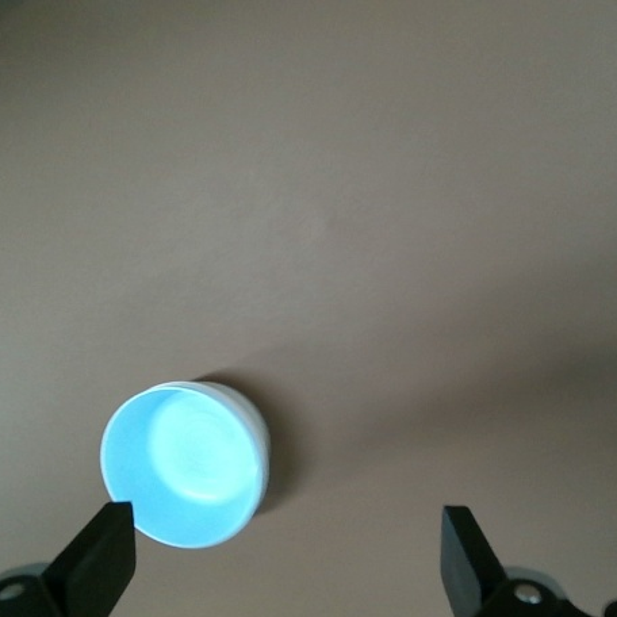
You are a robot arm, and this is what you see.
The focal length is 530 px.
What's the distance between the gripper's fingertips and the light blue bowl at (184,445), in millimetres? Digits only.
Answer:
270
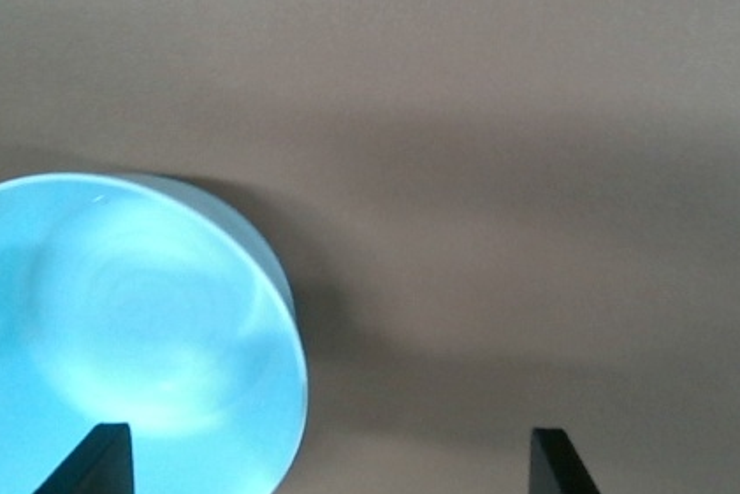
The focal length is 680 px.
What's the distance between the gripper's fingertips and the light blue bowl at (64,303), in millimetres? Digits only.
Answer:
118
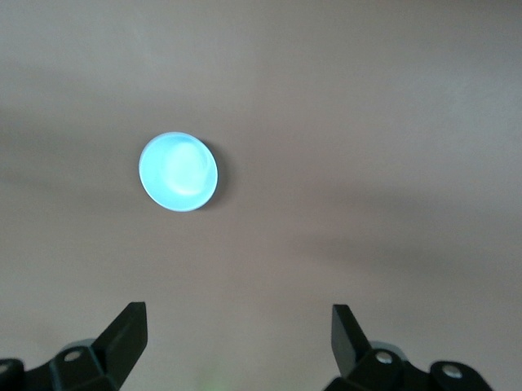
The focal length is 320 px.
What's the distance between the gripper's fingertips and the light blue bowl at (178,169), in millimetres? Digits only.
Answer:
390
